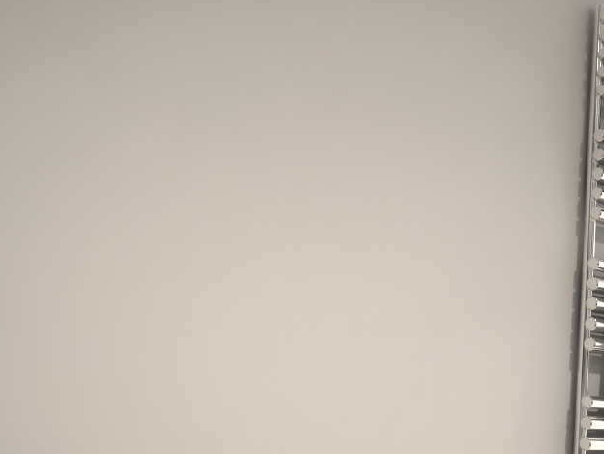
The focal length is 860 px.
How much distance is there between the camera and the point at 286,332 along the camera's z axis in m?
1.12

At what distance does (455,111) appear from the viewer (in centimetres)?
135

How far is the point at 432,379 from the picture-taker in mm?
1296

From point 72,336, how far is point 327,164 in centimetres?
43

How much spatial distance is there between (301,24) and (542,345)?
700mm

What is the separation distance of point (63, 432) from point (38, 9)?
453 mm

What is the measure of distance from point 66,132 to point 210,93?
20 cm

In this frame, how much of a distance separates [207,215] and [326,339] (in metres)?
0.25

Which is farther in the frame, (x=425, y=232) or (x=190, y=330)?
(x=425, y=232)

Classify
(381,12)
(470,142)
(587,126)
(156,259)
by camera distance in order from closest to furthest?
(156,259), (381,12), (470,142), (587,126)

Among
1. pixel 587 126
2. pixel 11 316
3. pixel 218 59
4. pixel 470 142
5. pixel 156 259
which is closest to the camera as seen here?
pixel 11 316

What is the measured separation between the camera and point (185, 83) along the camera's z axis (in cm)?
103

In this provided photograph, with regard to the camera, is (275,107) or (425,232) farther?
(425,232)

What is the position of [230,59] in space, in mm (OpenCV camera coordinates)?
(-90, -210, 1072)

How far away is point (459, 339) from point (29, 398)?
0.69 meters

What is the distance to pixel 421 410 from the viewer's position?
128cm

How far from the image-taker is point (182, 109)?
102 centimetres

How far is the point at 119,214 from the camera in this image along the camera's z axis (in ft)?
3.16

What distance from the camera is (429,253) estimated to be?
1.30m

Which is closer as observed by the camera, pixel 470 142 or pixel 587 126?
pixel 470 142

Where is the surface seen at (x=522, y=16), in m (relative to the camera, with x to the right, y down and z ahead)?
(0.38, -0.36, 1.48)

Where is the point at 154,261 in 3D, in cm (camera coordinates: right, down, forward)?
(-17, 4, 99)

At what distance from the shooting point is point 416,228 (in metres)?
1.28
